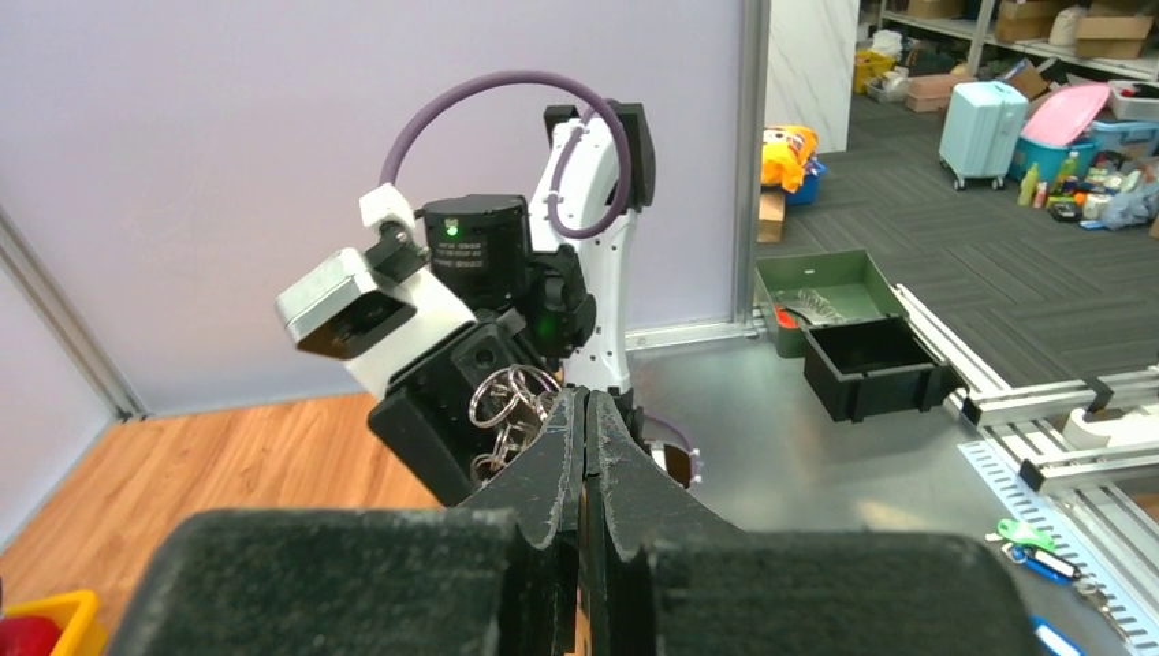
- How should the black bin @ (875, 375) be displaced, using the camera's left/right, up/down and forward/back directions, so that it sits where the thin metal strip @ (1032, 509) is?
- 5.1 in right, 5.4 in down, 3.4 in back
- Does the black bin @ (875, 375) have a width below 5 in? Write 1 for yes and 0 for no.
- 0
